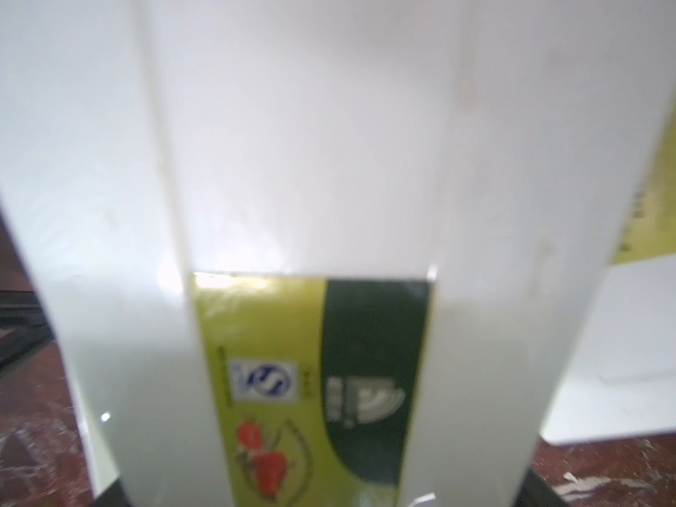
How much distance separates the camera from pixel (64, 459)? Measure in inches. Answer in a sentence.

The depth is 10.2 inches.

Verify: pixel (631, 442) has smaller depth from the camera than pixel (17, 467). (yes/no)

Yes

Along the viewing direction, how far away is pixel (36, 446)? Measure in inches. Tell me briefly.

10.1 inches.

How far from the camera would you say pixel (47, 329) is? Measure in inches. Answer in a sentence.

It's about 5.9 inches away.

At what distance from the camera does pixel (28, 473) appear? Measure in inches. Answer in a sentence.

Its depth is about 10.4 inches.

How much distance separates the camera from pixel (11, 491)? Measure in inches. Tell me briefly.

Around 10.7 inches.

